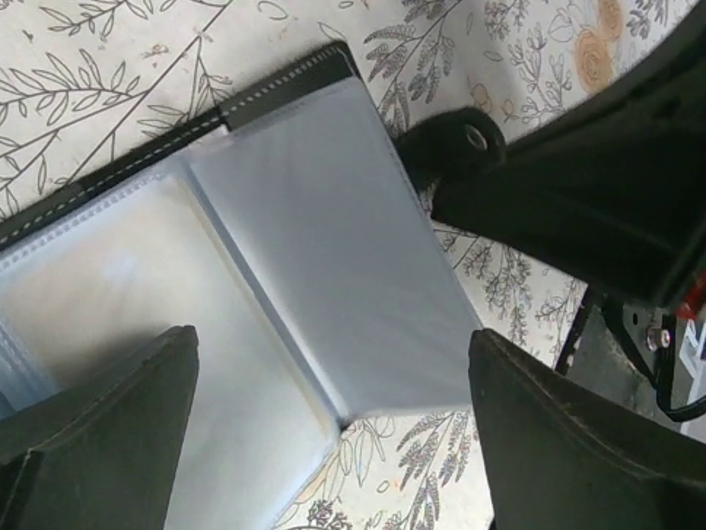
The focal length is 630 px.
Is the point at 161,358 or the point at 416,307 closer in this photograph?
the point at 161,358

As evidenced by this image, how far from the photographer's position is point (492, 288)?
0.854 feet

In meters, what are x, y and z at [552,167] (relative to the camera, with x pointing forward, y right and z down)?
(0.199, 0.063, -0.031)

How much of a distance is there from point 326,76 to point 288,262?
0.07m

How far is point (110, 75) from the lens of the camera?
0.521 feet

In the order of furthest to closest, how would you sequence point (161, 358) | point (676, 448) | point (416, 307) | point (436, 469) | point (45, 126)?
1. point (436, 469)
2. point (416, 307)
3. point (45, 126)
4. point (161, 358)
5. point (676, 448)

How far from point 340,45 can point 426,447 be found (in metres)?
0.14

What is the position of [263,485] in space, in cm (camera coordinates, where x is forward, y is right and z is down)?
(17.2, -2.5, 6.0)

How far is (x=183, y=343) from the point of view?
0.14 m

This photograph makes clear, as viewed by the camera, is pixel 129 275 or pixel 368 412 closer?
pixel 129 275

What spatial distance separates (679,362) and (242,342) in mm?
295

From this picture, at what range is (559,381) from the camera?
10.8cm

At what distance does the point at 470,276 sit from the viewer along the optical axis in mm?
251

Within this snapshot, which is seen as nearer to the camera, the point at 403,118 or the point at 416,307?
the point at 416,307

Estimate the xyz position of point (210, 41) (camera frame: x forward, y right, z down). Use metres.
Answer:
(0.179, -0.041, -0.064)

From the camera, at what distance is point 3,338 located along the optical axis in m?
0.13

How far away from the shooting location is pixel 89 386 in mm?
103

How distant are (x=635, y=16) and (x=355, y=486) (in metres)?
0.32

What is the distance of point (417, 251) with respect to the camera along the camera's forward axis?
0.532 ft

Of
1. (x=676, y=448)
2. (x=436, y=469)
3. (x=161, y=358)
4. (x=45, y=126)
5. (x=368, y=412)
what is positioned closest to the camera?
(x=676, y=448)

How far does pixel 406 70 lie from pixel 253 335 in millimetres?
120

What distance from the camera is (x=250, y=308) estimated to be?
6.87 inches

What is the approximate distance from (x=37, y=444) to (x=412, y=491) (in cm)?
16.6
